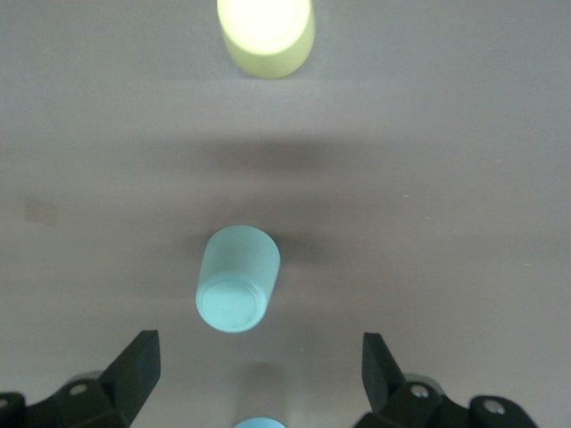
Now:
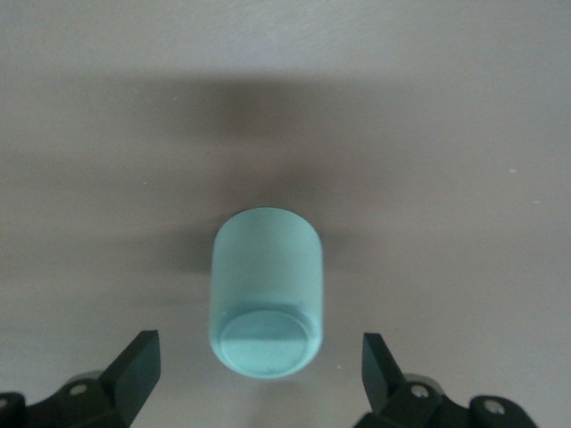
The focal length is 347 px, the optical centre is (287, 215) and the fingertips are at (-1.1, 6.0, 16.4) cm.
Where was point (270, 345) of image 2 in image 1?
[233, 306]
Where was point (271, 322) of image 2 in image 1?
[234, 290]
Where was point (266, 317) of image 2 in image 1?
[230, 287]
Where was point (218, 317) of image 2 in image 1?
[201, 288]
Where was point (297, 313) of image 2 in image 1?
[252, 286]
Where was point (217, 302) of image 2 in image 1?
[201, 280]
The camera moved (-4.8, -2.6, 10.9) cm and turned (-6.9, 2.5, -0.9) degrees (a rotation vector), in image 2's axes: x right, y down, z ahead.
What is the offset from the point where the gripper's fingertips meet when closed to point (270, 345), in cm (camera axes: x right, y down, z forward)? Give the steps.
In image 1: (233, 306)
Lens distortion: small
Corrected for the turn = (233, 306) rotated by (6.9, -2.5, 0.9) degrees = (218, 262)
Parallax in y = 262 - 345 = -83 px
Pixels from centre = 262 - 215 = 47 px
Depth = (focal length * move down - pixels from centre * move ahead) / parallax = (347 * (-2.6) - 47 * 10.9) / (-83) = (-902.2 - 512.3) / (-83) = -1414.5 / (-83) = 17.0 cm
Right of the camera = (x - centre x) * depth / focal length = (270 - 287) * 17.0 / 347 = -0.8 cm
Down from the camera = (y - centre y) * depth / focal length = (345 - 215) * 17.0 / 347 = 6.4 cm
From the fingertips = (right, down, depth) - fingertips = (-0.8, 6.4, 17.0) - (-1.1, 6.0, 16.4) = (0.3, 0.4, 0.6) cm
Would closing now pinch that exact spot? maybe
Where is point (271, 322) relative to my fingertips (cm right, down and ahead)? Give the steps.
In image 1: (234, 290)
Lens distortion: small
Corrected for the turn = (234, 290) rotated by (6.9, -2.5, 0.9) degrees = (219, 247)
Parallax in y = 247 - 322 = -75 px
Pixels from centre = 247 - 215 = 32 px
Depth = (focal length * move down - pixels from centre * move ahead) / parallax = (347 * (-2.6) - 32 * 10.9) / (-75) = (-902.2 - 348.8) / (-75) = -1251 / (-75) = 16.7 cm
Right of the camera = (x - centre x) * depth / focal length = (271 - 287) * 16.7 / 347 = -0.8 cm
Down from the camera = (y - centre y) * depth / focal length = (322 - 215) * 16.7 / 347 = 5.1 cm
From the fingertips = (right, down, depth) - fingertips = (-0.8, 5.1, 16.7) - (-1.1, 6.0, 16.4) = (0.3, -0.9, 0.3) cm
Would closing now pinch that exact spot? yes
